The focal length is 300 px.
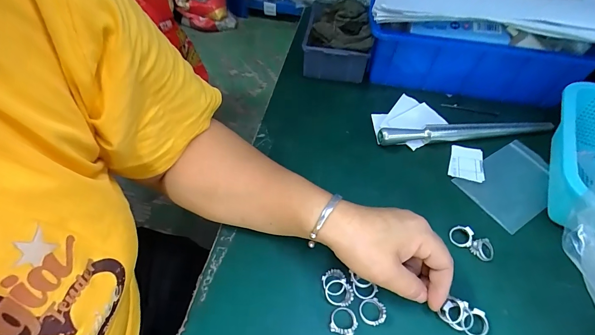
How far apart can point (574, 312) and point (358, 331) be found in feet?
0.652

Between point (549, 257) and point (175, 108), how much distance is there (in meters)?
0.382

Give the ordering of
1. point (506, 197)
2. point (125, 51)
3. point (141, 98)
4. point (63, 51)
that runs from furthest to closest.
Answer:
point (506, 197) > point (141, 98) > point (125, 51) > point (63, 51)

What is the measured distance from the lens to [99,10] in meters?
0.163

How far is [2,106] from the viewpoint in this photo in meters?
0.142

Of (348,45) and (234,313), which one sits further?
(348,45)

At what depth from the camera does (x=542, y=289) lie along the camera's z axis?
0.938 ft

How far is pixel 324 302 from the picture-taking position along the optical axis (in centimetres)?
27.2

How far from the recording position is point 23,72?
15.0cm

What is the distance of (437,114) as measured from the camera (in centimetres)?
41.0

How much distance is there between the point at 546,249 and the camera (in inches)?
12.15

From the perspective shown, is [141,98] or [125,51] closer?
[125,51]

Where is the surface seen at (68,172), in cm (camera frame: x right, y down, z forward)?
(-13.3, 0.3, 17.6)

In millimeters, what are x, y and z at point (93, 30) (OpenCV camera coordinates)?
(-111, -74, 165)

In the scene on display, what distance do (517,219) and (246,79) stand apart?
2160mm

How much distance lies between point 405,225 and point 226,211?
0.159m

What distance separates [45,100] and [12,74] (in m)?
0.018

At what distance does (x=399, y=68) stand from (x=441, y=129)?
0.111 meters

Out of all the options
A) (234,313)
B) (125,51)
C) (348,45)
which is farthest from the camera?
(348,45)

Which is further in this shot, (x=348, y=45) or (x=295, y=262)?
(x=348, y=45)

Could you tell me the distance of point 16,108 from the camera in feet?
0.486

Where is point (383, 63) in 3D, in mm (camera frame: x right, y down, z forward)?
(122, -147, 430)

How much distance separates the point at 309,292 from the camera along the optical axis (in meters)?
0.276
